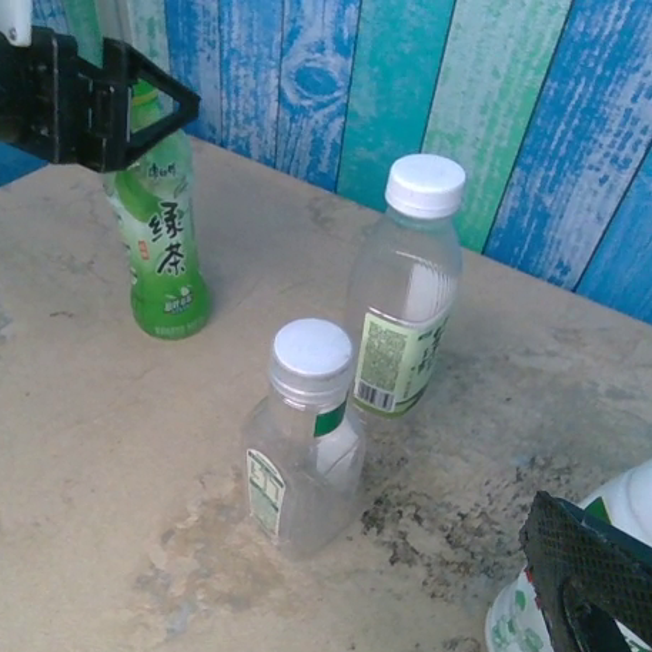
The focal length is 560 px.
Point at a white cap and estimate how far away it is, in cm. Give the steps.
Position in the image: (425, 184)
Edge pixels: (385, 186), (464, 186)
Size in the image = 464 - 385 = 79 px
Real size ~ 3.9 cm
Depth = focal length * real size / size in the image = 560 * 3.9 / 79 = 27.6 cm
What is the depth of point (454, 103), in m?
0.529
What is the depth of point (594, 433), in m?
0.413
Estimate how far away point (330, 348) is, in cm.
26.0
